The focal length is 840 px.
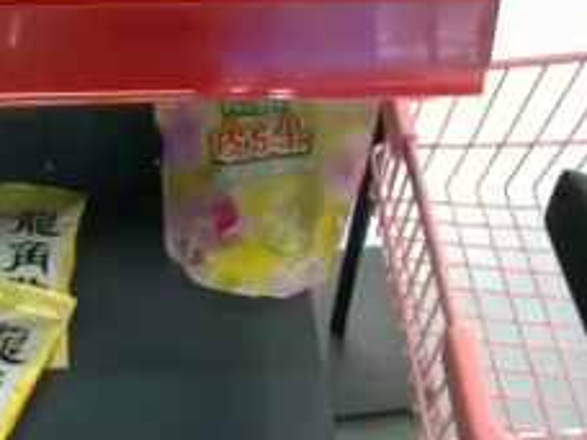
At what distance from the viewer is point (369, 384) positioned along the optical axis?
1226 millimetres

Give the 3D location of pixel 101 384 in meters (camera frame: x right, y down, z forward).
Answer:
(-0.149, 0.129, 0.645)

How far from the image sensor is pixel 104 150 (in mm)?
738

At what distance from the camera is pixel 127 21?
29.0 cm

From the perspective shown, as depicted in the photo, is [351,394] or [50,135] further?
[351,394]

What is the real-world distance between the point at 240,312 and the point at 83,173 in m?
0.194

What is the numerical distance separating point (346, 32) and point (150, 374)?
16.44 inches

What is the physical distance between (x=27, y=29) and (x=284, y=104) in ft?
1.197

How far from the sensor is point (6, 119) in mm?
702

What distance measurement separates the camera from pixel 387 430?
1194 millimetres

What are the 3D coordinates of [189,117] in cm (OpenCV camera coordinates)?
(-8.1, -7.8, 65.0)

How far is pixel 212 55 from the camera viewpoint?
0.301 m

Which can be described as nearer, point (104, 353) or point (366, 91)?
point (366, 91)

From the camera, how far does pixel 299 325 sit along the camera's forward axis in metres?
0.703

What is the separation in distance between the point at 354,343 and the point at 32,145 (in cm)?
66.7

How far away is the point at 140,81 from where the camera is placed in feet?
0.985

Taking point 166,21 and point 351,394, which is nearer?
point 166,21

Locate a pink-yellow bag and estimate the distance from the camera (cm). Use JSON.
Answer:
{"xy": [263, 189], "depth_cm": 66.5}
